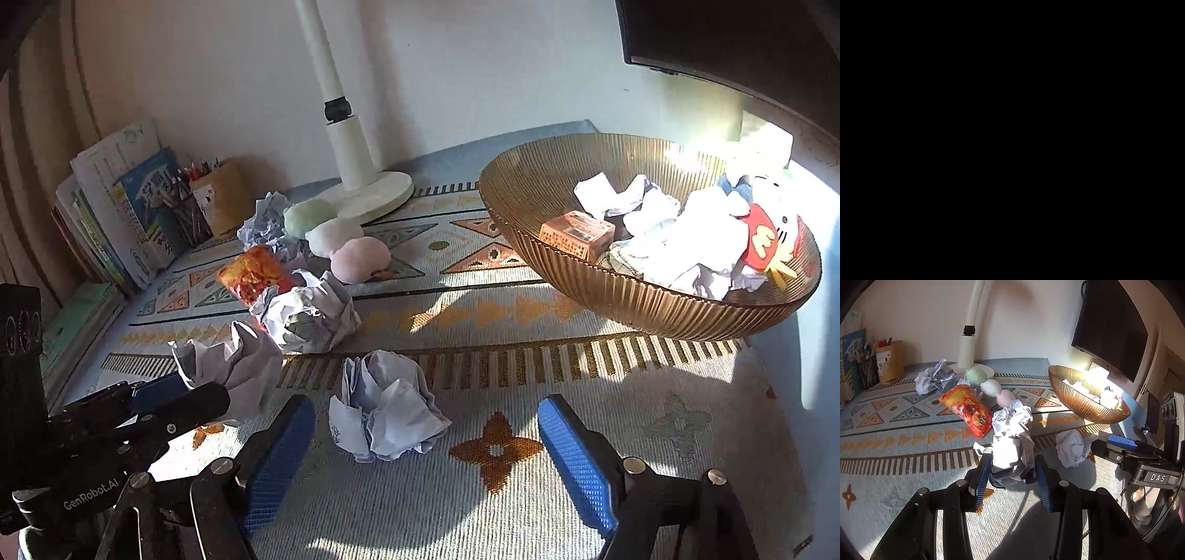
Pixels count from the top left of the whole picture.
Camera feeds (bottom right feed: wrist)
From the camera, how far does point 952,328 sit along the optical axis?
12.16 inches

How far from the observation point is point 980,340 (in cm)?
37.5

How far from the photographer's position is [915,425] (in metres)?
0.174

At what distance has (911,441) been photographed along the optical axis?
151 mm

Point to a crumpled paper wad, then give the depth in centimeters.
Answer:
(1013, 454), 10.6 centimeters

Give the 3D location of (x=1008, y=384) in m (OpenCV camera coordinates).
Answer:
(-0.008, -0.108, 0.350)

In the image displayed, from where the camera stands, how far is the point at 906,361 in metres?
0.304

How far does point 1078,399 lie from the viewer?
23.3 centimetres

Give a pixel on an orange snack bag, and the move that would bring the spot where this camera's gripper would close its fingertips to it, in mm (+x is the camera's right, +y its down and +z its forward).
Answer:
[967,409], offset (-58, -54, 41)

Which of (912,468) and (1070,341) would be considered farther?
(1070,341)

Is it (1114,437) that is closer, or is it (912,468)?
(912,468)

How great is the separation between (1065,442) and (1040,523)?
0.110 m

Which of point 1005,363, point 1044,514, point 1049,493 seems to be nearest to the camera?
point 1049,493

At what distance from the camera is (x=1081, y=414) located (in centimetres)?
26.9

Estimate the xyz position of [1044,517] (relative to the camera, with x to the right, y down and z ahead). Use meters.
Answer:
(0.037, 0.103, 0.116)

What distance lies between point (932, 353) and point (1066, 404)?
434 millimetres

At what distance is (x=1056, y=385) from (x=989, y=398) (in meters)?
0.150

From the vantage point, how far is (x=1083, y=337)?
0.379m

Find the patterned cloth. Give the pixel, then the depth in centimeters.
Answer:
[905, 431], 16.1 centimeters

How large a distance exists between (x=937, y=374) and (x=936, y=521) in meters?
0.249
